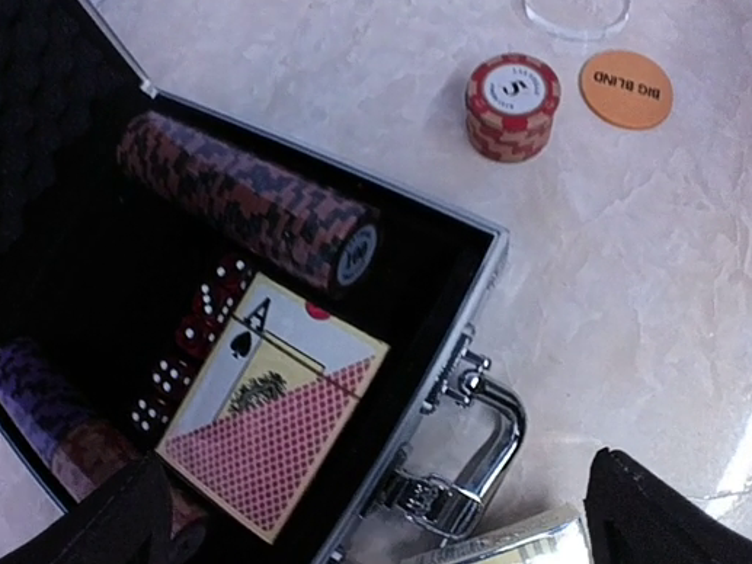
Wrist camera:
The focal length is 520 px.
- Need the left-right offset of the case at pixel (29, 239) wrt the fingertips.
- Left: 179 millimeters
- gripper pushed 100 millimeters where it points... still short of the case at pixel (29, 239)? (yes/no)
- Yes
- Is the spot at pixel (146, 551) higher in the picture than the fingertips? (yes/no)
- No
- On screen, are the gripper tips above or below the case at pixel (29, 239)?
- Below
